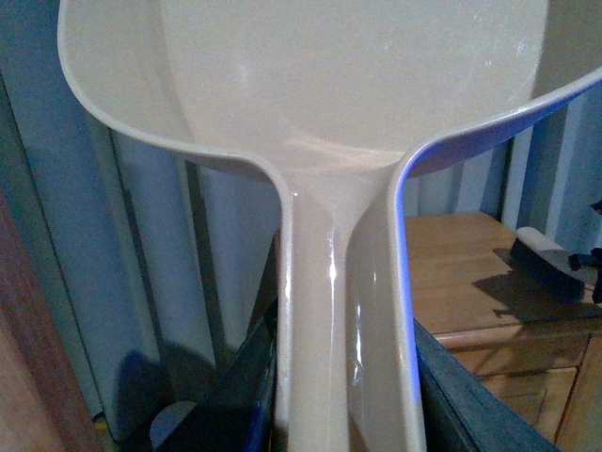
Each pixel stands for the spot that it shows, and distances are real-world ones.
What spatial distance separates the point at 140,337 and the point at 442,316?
0.669 metres

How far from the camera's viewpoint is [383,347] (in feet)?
0.247

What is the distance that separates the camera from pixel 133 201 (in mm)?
715

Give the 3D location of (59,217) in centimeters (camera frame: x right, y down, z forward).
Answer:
(-45.0, -2.6, 69.6)

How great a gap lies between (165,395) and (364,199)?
994mm

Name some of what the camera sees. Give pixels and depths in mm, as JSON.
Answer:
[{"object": "wooden table", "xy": [451, 282], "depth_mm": 613}, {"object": "brush", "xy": [546, 264], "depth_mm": 646}, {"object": "cream dustpan", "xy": [348, 85], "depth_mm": 171}]

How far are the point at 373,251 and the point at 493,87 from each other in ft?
0.389

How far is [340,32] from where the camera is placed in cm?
17.5

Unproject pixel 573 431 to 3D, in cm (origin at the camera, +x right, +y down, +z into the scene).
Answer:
(43.0, 31.6, 58.7)

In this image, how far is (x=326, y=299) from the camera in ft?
0.297

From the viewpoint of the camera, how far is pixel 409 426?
0.066 meters

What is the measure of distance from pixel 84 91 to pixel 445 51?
0.146 metres

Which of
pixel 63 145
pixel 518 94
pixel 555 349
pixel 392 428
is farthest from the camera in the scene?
pixel 63 145

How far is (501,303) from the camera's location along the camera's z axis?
1.805 feet

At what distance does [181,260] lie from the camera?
0.769 m

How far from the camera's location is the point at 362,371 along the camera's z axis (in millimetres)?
83

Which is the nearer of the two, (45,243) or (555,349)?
(555,349)
